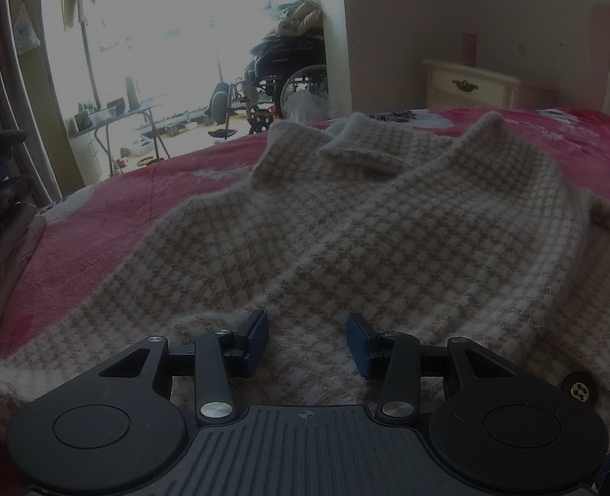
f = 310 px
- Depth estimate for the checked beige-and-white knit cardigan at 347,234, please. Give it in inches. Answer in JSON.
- {"result_in": 8.3}
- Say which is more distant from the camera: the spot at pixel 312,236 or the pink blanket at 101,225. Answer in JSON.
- {"result": "pink blanket at 101,225"}
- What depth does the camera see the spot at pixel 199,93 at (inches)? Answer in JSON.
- {"result_in": 98.1}
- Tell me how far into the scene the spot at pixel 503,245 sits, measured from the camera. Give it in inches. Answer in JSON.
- {"result_in": 7.1}
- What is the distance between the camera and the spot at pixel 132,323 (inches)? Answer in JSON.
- {"result_in": 7.0}
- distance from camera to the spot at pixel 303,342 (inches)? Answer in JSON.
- {"result_in": 6.3}
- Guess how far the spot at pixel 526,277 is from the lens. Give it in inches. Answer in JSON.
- {"result_in": 6.1}
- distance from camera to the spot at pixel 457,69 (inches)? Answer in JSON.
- {"result_in": 41.7}
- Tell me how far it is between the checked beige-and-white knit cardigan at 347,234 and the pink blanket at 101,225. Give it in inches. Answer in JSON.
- {"result_in": 10.8}
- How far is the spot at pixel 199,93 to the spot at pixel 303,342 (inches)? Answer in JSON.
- {"result_in": 116.0}
